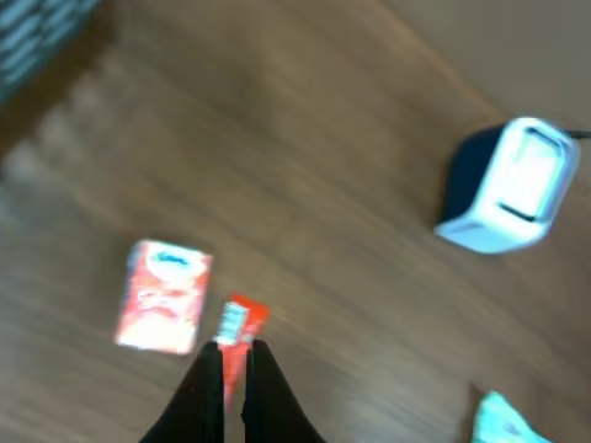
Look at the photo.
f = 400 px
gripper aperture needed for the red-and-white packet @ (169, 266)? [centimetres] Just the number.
5.6
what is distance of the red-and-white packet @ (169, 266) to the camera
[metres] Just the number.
0.291
